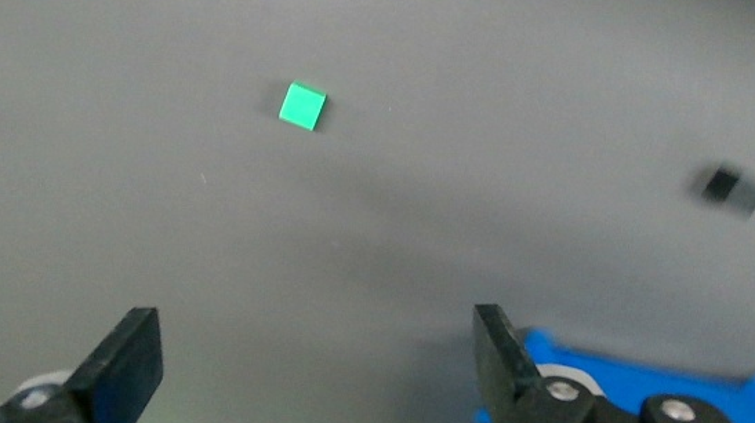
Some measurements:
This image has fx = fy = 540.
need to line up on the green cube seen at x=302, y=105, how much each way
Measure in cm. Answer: Left by 4.0 centimeters, up by 6.3 centimeters.
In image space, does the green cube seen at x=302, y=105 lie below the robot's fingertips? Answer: No.
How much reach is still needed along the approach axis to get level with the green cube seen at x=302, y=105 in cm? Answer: 38.6 centimeters.
